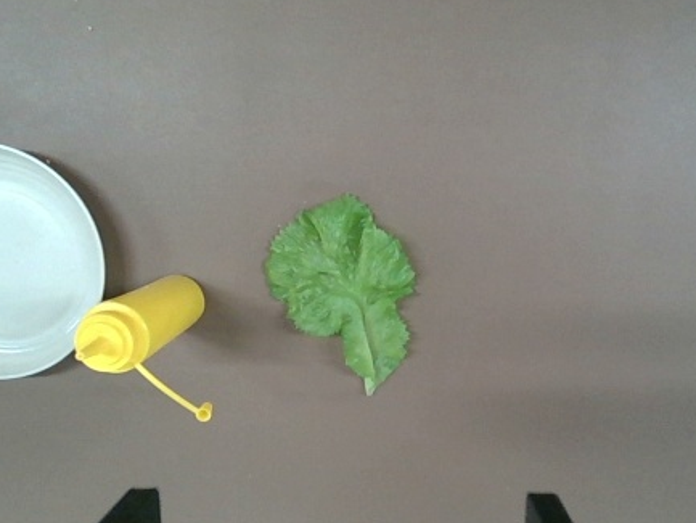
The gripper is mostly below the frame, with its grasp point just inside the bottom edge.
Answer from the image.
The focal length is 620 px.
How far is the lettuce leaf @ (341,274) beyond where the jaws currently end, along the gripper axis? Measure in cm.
36.5 centimeters
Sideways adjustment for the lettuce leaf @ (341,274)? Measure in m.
left by 0.026 meters
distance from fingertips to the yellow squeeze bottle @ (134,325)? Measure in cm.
28.3 centimeters
